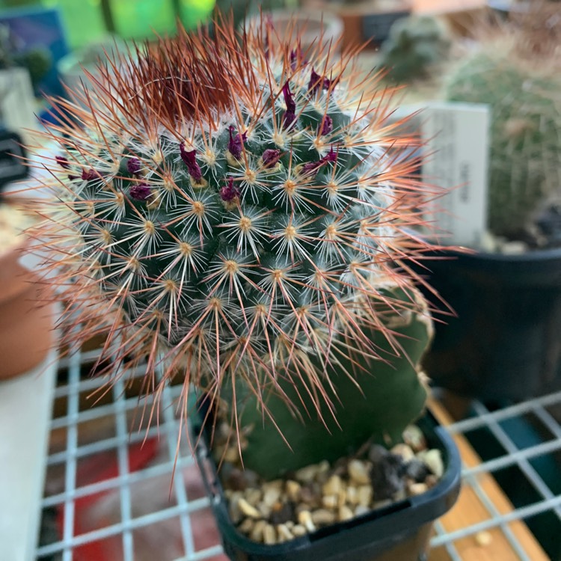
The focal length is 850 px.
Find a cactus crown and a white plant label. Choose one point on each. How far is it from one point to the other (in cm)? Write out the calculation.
Cactus crown: at (232, 210), depth: about 19.4 cm
White plant label: at (456, 169), depth: about 29.7 cm
Difference in the image plane: about 7.6 cm
Depth difference = 29.7 - 19.4 = 10.3 cm
Distance = sqrt(difference in the image plane^2 + depth difference^2) = sqrt(7.6^2 + 10.3^2) = 12.8 cm
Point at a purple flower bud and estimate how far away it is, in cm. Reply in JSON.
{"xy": [191, 163], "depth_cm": 19.0}
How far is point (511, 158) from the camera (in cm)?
31.5
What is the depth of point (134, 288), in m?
0.203
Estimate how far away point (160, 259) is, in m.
0.197
